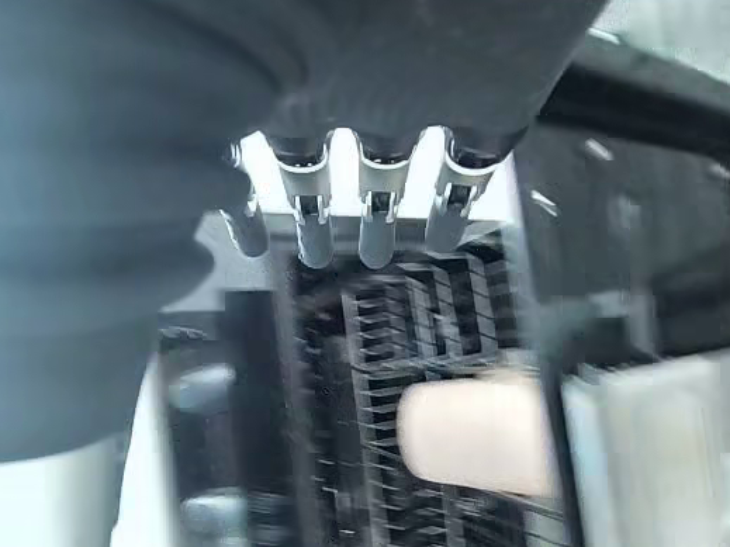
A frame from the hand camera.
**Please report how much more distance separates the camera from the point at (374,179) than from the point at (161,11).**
3.5 inches

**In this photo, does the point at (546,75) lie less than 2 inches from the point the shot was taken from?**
No

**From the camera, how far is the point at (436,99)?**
3.2 inches

